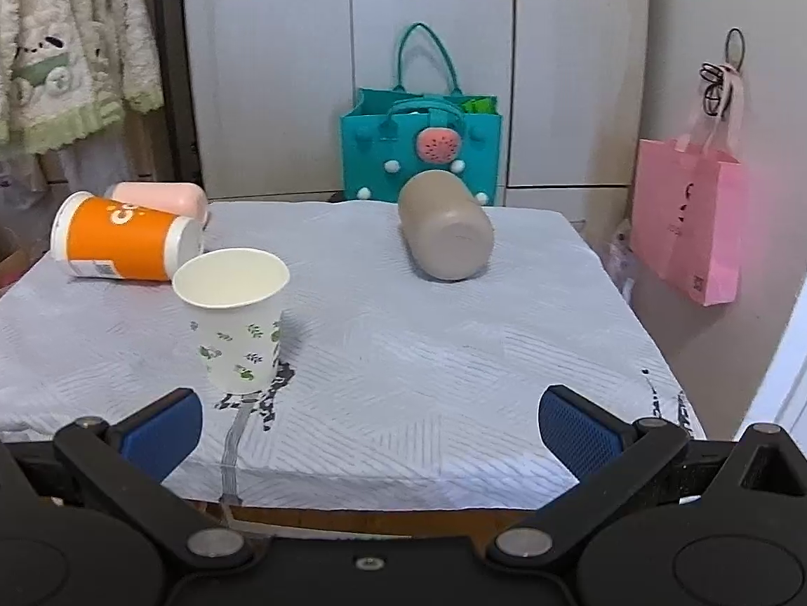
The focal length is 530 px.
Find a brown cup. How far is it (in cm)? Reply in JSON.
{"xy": [446, 235], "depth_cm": 44.3}
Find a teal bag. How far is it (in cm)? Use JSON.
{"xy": [422, 147], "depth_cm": 89.8}
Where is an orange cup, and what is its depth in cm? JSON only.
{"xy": [123, 239], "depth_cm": 43.5}
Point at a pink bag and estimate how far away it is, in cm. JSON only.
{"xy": [688, 218], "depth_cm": 83.6}
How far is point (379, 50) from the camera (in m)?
1.025
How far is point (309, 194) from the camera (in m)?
1.172
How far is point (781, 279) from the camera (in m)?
0.646
